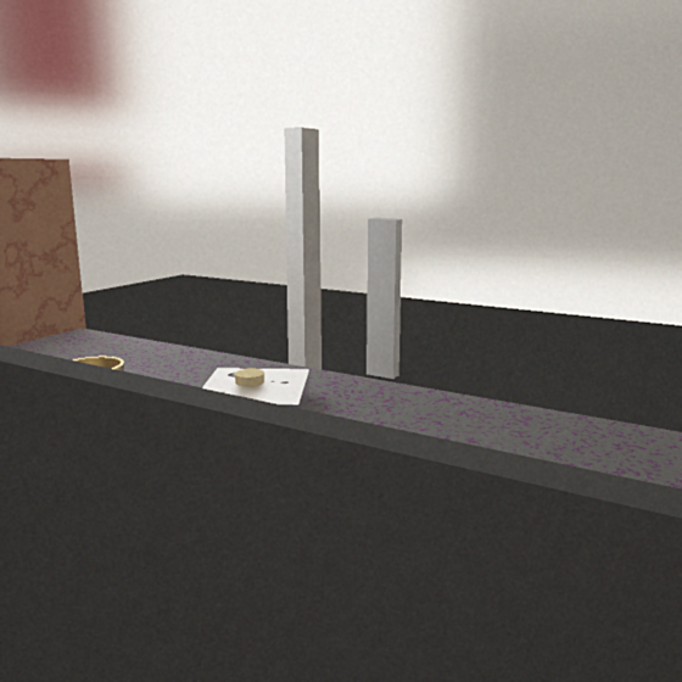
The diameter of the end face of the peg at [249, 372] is 53 mm.
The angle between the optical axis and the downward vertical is 76 degrees.
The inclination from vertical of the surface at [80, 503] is 0 degrees.
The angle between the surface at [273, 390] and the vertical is 90 degrees.
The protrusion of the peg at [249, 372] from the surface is 17 mm.
